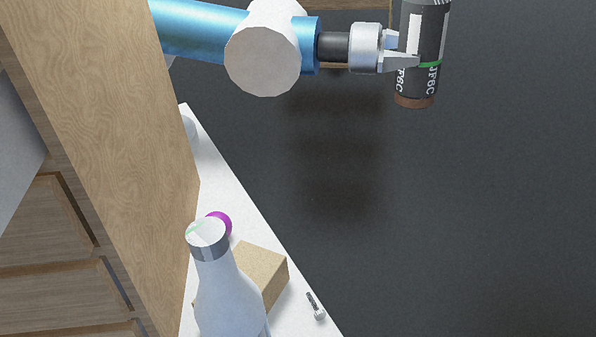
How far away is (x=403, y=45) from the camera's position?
620 mm

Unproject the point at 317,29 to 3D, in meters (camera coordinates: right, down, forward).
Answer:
(0.027, -0.192, 0.645)

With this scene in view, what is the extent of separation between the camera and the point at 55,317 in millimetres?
427

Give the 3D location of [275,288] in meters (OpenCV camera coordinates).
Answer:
(-0.027, 0.142, 0.554)

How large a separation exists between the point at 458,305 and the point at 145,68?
1061mm

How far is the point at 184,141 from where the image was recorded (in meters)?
0.671

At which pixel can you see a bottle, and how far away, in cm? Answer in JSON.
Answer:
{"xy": [223, 286], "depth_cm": 36.6}

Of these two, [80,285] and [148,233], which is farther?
[148,233]

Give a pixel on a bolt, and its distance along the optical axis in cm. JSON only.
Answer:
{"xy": [318, 312], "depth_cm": 53.3}

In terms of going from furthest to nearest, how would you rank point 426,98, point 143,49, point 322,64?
point 322,64
point 426,98
point 143,49

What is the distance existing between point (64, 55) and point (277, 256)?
1.062ft

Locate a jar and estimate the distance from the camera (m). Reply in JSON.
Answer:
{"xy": [425, 43], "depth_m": 0.602}

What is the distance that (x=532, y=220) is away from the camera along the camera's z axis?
146.1 centimetres

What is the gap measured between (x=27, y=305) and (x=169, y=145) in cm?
24.2

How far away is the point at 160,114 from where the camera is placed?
56.6cm

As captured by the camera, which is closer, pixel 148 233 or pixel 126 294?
pixel 126 294

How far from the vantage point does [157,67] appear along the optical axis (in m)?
0.572

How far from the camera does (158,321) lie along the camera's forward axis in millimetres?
478

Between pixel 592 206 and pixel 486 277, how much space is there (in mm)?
473

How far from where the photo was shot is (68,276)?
15.45 inches
